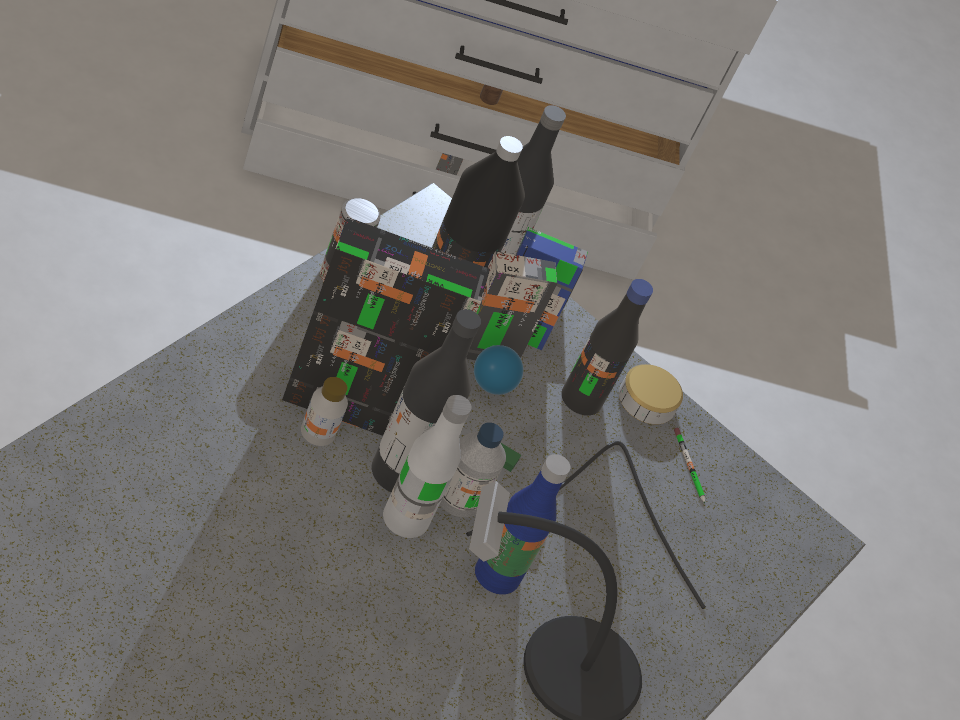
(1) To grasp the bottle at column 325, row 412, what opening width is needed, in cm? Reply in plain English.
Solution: 4cm or so.
